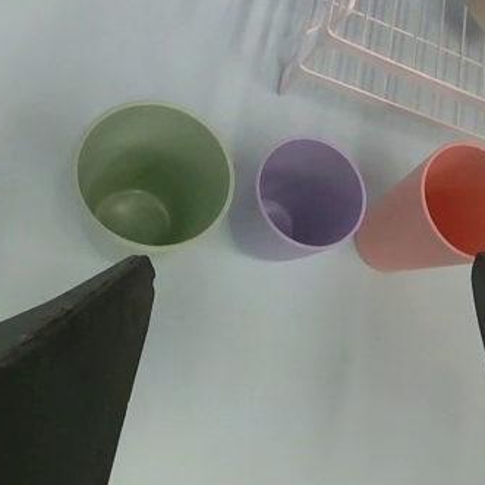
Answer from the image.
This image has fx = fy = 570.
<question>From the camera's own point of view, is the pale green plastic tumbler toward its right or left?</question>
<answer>left</answer>
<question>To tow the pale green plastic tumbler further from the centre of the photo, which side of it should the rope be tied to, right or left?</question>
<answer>left</answer>
